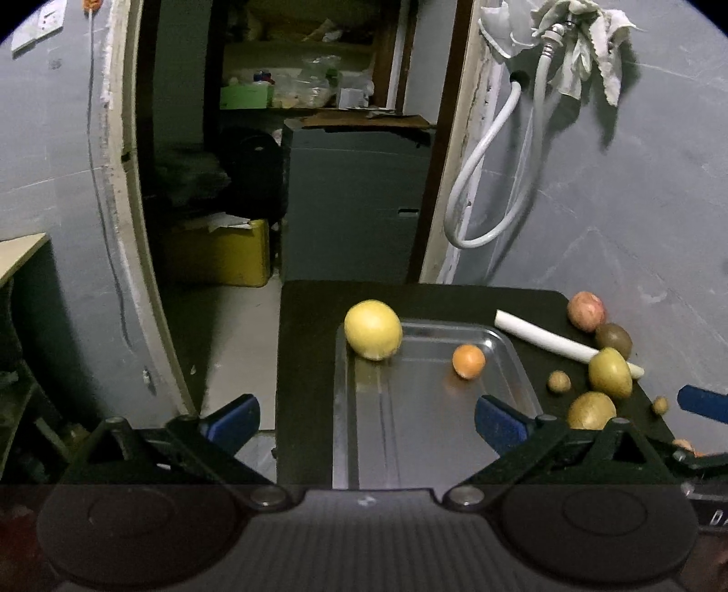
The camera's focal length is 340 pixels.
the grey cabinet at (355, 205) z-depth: 104.6 centimetres
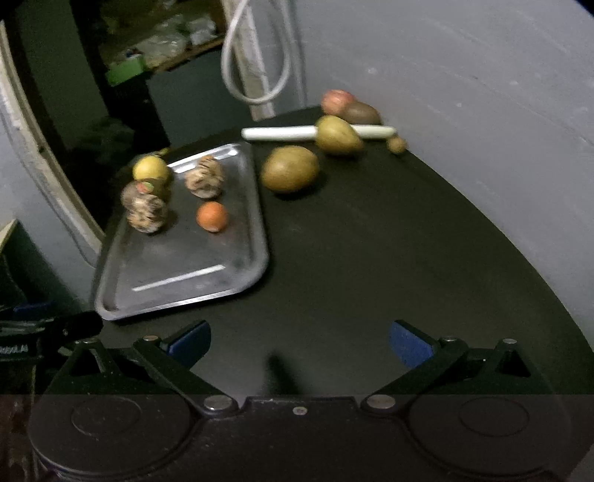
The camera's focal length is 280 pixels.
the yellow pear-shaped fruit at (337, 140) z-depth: 34.5 centimetres
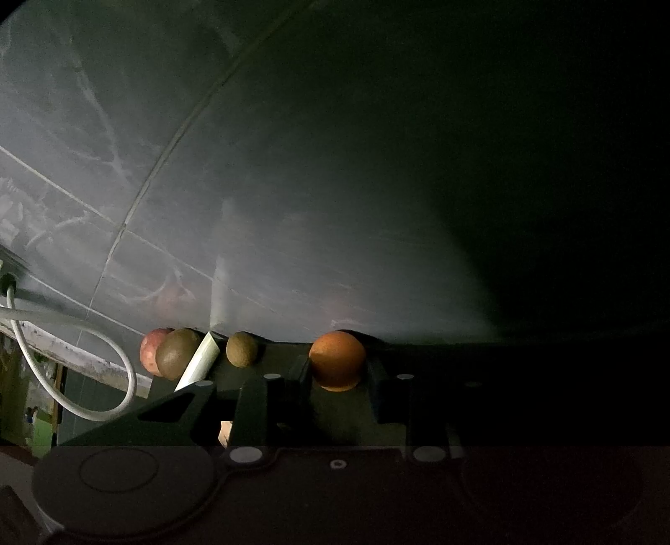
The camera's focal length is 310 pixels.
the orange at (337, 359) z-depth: 14.2 centimetres
